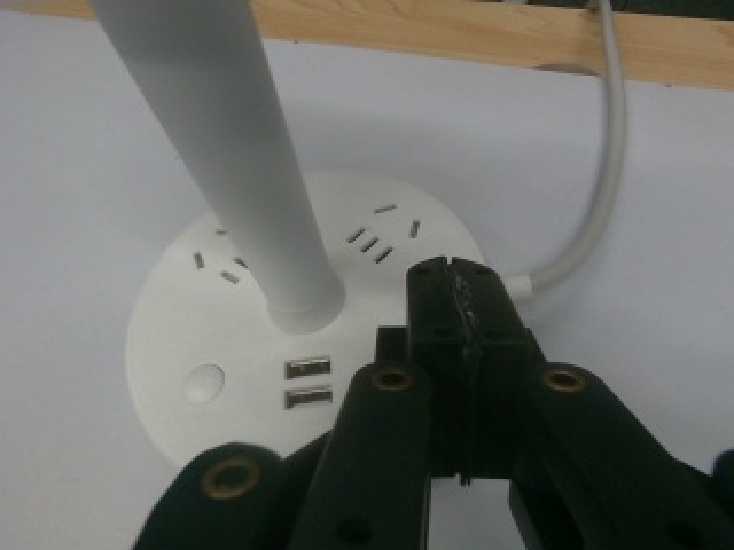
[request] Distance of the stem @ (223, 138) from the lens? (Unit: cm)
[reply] roughly 9.4 cm
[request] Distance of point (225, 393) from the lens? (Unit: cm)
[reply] roughly 14.3 cm
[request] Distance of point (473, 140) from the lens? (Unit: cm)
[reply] roughly 22.8 cm
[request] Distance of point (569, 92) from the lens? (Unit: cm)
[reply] roughly 23.9 cm
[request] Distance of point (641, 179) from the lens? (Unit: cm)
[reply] roughly 20.3 cm
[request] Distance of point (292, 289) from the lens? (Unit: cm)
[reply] roughly 13.6 cm
